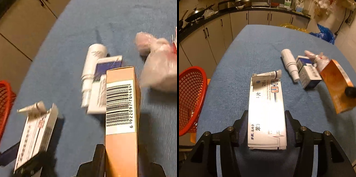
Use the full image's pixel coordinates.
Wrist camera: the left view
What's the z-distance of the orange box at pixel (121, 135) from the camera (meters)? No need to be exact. 0.11 meters.
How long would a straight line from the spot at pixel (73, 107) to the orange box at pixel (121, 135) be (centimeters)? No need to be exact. 15 centimeters.
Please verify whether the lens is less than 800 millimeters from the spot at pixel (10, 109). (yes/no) Yes.
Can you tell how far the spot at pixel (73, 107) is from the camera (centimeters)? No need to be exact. 25 centimeters.
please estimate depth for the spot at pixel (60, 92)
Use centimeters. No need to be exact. 28 centimeters.
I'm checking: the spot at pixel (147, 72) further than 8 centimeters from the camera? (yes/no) Yes.
